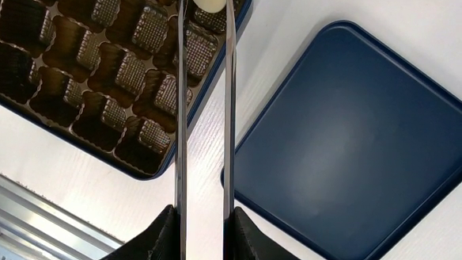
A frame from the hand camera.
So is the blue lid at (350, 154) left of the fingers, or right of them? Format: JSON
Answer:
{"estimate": "right"}
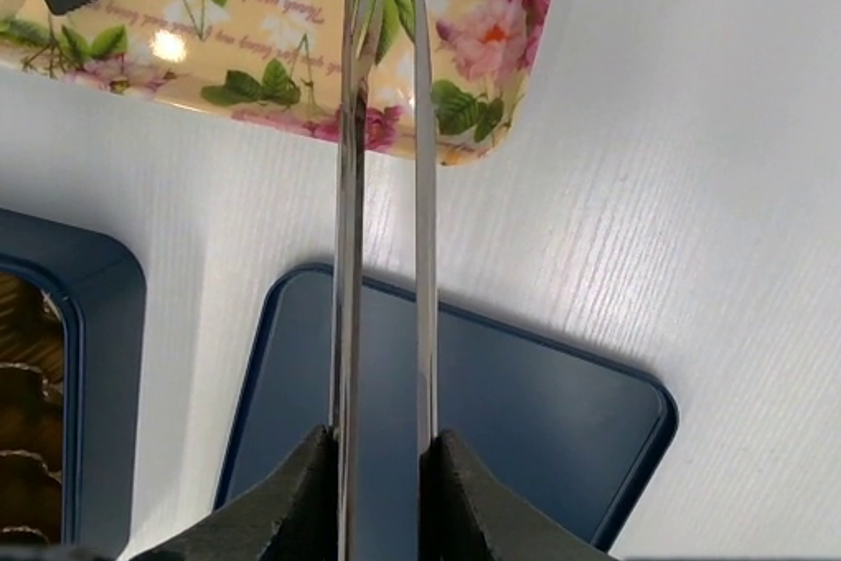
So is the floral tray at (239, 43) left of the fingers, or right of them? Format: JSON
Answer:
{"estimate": "left"}
